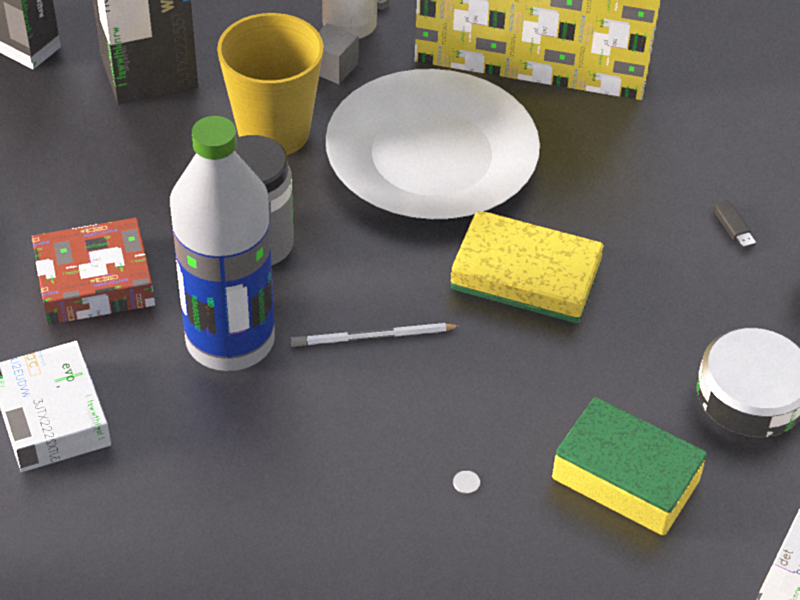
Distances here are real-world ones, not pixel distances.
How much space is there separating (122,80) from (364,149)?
22.1cm

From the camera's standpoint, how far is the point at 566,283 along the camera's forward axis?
53.29 inches

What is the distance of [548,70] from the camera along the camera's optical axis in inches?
60.23

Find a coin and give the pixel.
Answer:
(466, 482)

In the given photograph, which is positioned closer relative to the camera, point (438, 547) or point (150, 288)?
point (438, 547)

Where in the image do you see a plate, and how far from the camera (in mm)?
[432,143], 1484 mm

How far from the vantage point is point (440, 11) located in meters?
1.507

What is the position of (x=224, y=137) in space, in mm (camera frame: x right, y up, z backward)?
(-120, 111, -1171)

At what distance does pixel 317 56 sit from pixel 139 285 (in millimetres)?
254

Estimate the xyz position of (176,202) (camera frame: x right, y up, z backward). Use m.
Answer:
(-0.159, 0.069, -1.212)

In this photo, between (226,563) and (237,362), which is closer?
(226,563)

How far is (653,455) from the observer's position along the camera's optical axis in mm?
1235

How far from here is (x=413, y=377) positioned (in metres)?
1.321

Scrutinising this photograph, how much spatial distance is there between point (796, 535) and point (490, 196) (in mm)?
400

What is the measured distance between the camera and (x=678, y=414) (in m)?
1.304

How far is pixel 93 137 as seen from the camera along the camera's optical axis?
148.4 cm

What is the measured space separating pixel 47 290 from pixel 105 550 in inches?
9.06

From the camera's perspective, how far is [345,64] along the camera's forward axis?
5.023 ft
